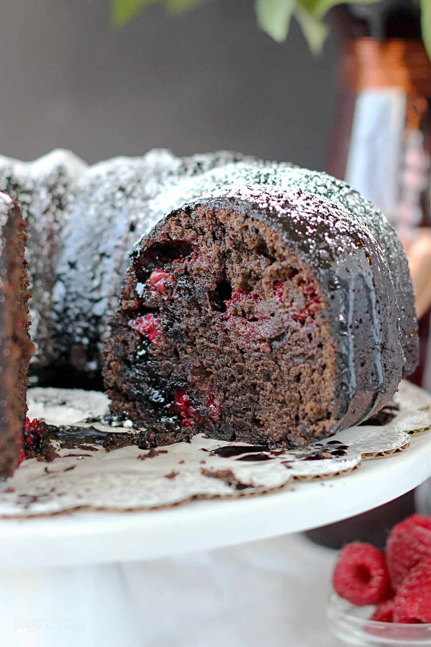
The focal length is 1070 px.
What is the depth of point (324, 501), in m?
0.327
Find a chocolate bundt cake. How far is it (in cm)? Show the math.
Position in the image: (260, 310)
Opposite edges: (105, 377), (400, 253)
Span in pixels = √((400 - 105)² + (377 - 253)²) = 320 px
Physical span ≈ 11.7 cm
Depth = focal length × physical span / span in pixels = 1070 × 11.7 / 320 = 39.1 cm
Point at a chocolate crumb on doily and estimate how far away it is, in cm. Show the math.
Position in the image: (225, 477)
Opposite edges: (201, 469), (253, 486)
Span in pixels = √((253 - 201)² + (486 - 469)²) = 55 px
Physical span ≈ 1.7 cm
Depth = focal length × physical span / span in pixels = 1070 × 1.7 / 55 = 33.1 cm
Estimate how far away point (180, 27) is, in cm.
62.2
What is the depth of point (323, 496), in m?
0.328
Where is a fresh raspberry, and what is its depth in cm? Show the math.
Position in the image: (361, 574)
Opposite edges: (354, 541), (367, 604)
Span in pixels = √((367 - 354)² + (604 - 541)²) = 64 px
Physical span ≈ 2.7 cm
Depth = focal length × physical span / span in pixels = 1070 × 2.7 / 64 = 45.1 cm
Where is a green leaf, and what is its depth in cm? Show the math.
Position in the image: (311, 29)
Opposite edges: (299, 4), (321, 48)
Span in pixels = √((321 - 299)² + (48 - 4)²) = 49 px
Physical span ≈ 2.5 cm
Depth = focal length × physical span / span in pixels = 1070 × 2.5 / 49 = 54.6 cm
